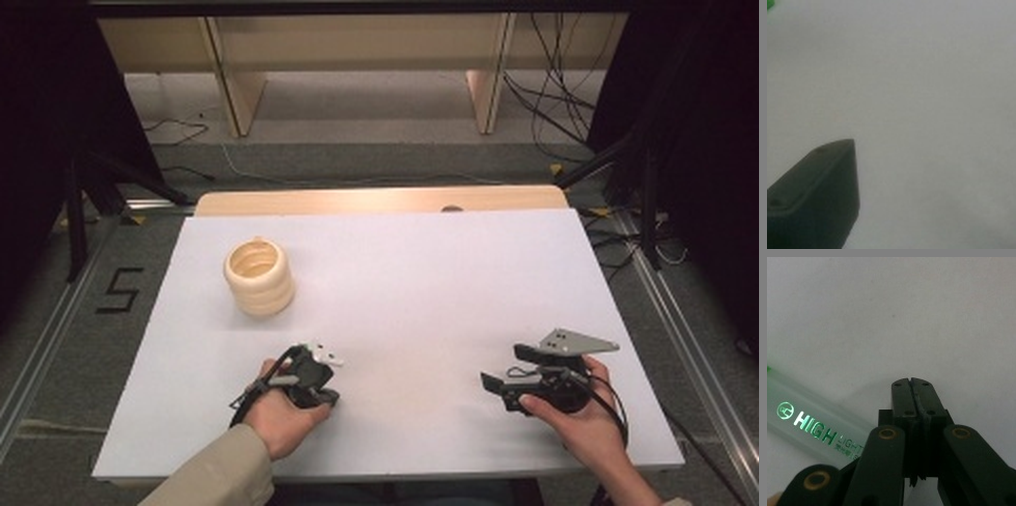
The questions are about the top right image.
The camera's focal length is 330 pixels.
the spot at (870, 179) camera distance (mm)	192
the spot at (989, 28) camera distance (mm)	244
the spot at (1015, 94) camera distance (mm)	199
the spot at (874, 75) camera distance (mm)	246
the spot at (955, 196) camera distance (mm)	169
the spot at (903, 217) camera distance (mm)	171
